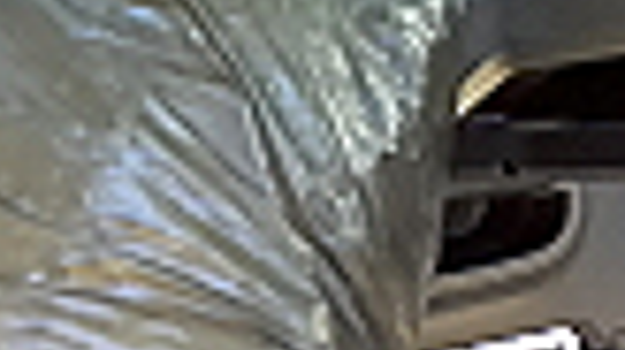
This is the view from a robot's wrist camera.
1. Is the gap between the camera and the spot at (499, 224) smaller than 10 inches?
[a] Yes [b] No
[b] No
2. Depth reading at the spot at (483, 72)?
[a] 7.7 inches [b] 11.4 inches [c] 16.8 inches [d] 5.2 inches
[b] 11.4 inches
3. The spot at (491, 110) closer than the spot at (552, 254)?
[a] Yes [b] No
[a] Yes
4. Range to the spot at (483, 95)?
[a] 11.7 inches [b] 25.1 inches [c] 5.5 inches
[a] 11.7 inches
